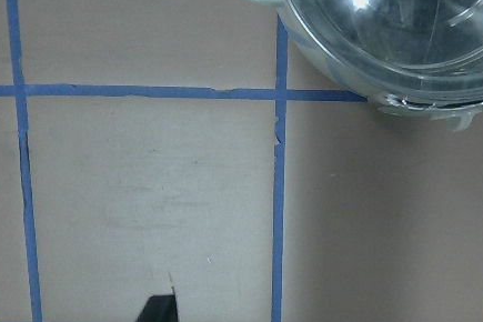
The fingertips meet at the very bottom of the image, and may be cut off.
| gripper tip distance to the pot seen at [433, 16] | 12.2 in |
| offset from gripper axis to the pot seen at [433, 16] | right: 3.5 in; up: 4.5 in |
